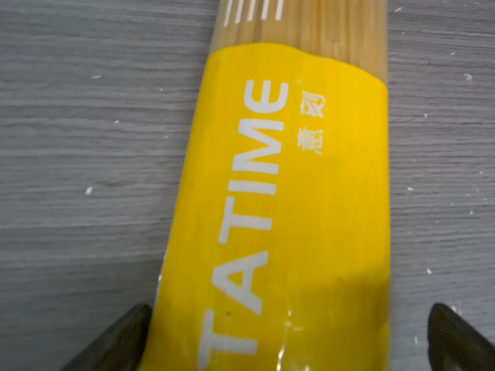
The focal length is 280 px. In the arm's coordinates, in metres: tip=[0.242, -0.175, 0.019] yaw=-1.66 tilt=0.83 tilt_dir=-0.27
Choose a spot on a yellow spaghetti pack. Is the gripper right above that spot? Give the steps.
Yellow spaghetti pack: pixel (293, 189)
Spot straight below the gripper: (285, 324)
Gap right in the image ≈ -0.001 m
Gap up in the image ≈ 0.038 m
Image right, in the arm's axes = (cos(yaw), sin(yaw)) = (cos(-1.66), sin(-1.66)) = (-0.089, -0.996)
Image up, in the arm's axes = (-sin(yaw), cos(yaw)) = (0.996, -0.089)
Move = gap right * image right + gap up * image up = -0.001 * (-0.089, -0.996) + 0.038 * (0.996, -0.089) = (0.038, -0.002) m
Goal = tip + move = (0.242, -0.175) + (0.038, -0.002) = (0.280, -0.177) m
Length of the move = sqrt(0.038^2 + (-0.002)^2) = 0.038 m
Lined up (within 0.02 m)? 0.038 >= 0.02, so no
